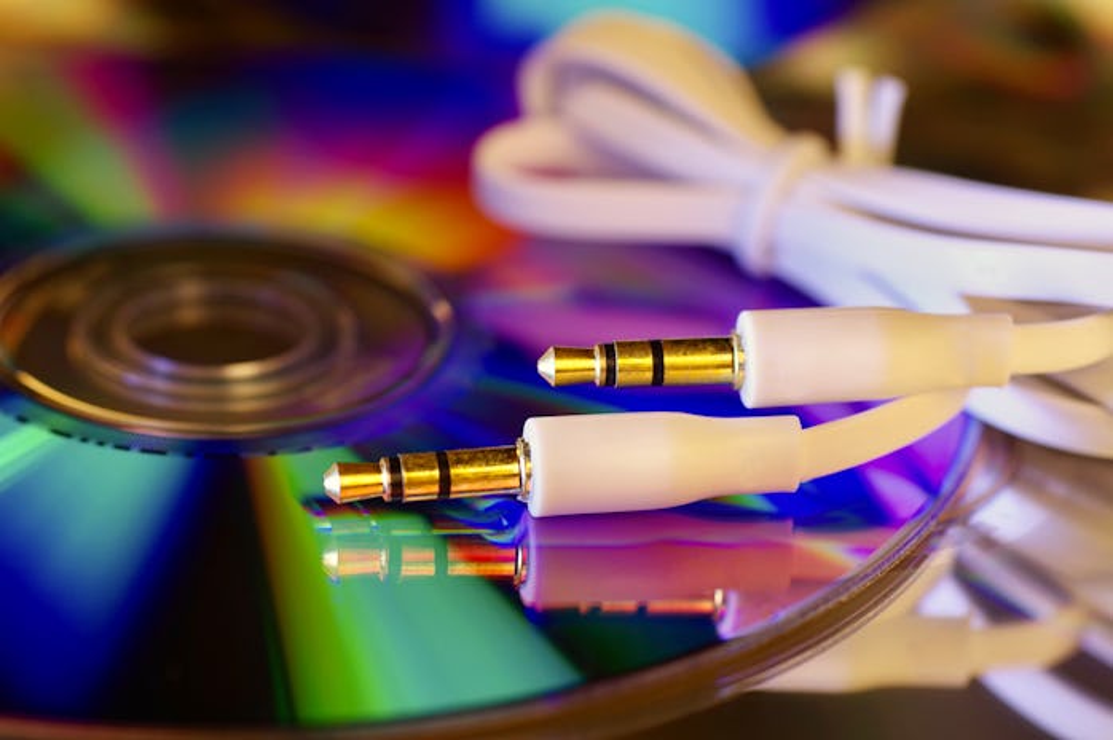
length (the disc center hole at pixel (214,327)): 1.6 centimetres
the white plastic plug housing at pixel (657,460) width (real): 0.6 centimetres
the gold plated plug tip at pixel (434,476) width (real): 0.3 centimetres
the 3.5mm audio jack plug at pixel (809,356) width estimate: 0.6 centimetres
